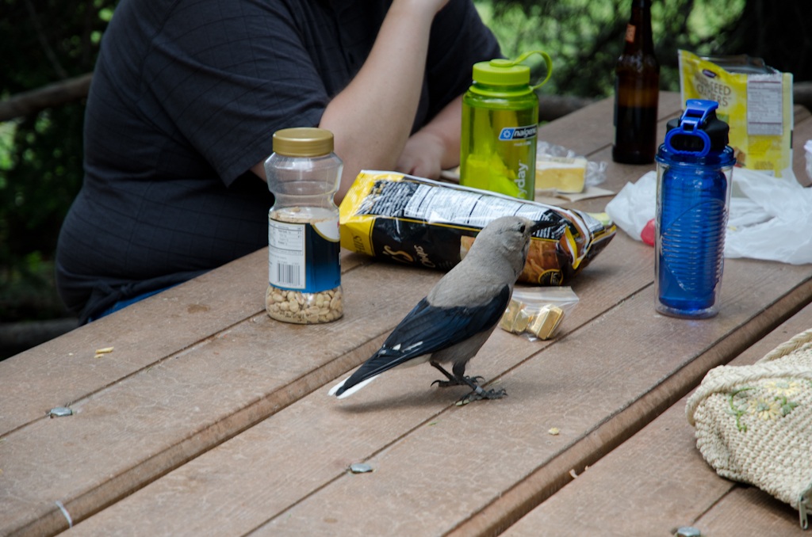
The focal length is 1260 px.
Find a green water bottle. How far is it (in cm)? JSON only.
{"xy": [500, 128], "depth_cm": 151.3}
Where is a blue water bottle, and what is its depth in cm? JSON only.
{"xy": [691, 211], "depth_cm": 130.8}
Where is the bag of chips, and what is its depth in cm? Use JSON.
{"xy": [459, 222], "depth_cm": 142.0}
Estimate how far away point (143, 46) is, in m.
1.60
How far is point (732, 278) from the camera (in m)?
1.46
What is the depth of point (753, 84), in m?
1.60
